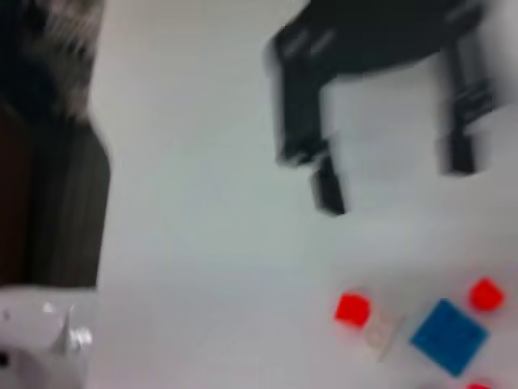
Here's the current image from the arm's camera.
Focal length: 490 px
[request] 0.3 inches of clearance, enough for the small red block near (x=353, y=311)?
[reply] No.
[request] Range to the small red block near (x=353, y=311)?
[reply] 11 inches.
